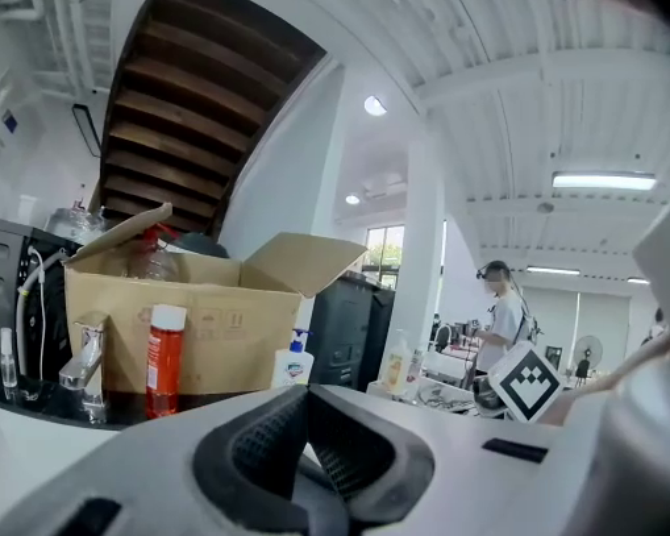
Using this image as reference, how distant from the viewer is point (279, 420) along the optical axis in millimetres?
69

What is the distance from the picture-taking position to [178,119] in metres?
1.06

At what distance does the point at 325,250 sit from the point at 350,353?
77.3 cm

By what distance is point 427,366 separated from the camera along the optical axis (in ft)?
5.11

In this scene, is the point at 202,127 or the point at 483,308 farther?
the point at 483,308

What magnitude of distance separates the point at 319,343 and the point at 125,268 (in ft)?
3.17

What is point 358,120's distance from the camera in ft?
6.71

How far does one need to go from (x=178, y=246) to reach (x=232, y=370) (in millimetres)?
1013

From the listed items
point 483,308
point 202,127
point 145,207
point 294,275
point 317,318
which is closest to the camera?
point 294,275

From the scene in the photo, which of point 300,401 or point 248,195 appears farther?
point 248,195

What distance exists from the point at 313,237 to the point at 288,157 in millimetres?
797

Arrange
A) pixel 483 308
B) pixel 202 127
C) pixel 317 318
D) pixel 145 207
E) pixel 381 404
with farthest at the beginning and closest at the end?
pixel 483 308
pixel 145 207
pixel 202 127
pixel 317 318
pixel 381 404

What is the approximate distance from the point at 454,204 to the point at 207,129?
116.34 inches

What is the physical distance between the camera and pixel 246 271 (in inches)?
33.24

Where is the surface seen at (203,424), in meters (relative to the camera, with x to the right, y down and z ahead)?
(-0.047, 0.058, 0.050)

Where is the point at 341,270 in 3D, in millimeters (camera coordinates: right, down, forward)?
(19, 7, 562)

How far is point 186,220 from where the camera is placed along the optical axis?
6.048ft

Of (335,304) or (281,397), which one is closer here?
(281,397)

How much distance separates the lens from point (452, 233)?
17.991 feet

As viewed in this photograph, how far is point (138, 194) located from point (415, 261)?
2.53 meters

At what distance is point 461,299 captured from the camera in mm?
4922

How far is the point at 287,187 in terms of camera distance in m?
1.12

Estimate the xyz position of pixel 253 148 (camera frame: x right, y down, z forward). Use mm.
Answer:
(-663, -1046, 1491)
